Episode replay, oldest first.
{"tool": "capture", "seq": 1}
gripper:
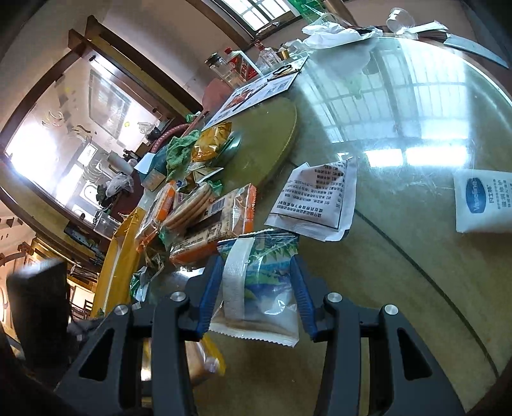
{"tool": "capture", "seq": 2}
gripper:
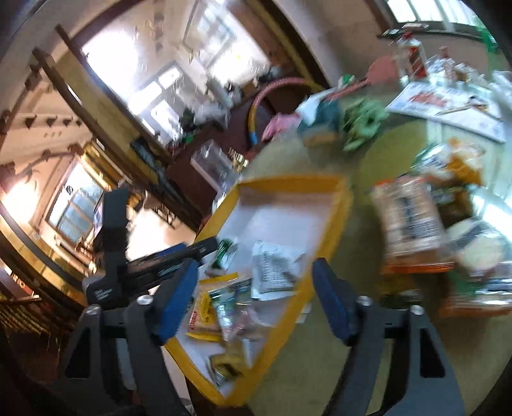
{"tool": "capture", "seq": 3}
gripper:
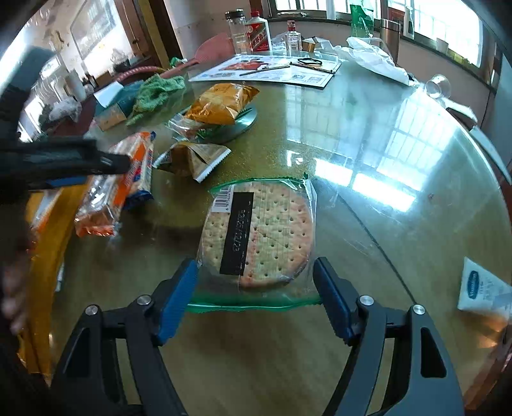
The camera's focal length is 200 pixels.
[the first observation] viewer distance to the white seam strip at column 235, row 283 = 105 millimeters
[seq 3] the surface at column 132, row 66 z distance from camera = 959 millimeters
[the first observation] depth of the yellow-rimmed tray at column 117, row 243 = 479 millimeters
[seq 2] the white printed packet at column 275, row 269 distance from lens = 239 millimeters
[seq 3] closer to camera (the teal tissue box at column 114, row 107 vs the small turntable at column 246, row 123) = the small turntable
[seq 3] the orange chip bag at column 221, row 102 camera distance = 187 millimeters
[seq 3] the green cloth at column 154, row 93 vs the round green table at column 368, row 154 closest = the round green table
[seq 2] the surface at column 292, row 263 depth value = 243 millimeters
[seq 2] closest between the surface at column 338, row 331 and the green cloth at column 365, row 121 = the surface at column 338, row 331
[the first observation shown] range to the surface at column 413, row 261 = 100 millimeters
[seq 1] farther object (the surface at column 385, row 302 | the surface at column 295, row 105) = the surface at column 295, row 105
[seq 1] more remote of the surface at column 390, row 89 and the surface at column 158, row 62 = the surface at column 158, row 62
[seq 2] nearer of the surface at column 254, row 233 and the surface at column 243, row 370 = the surface at column 243, row 370
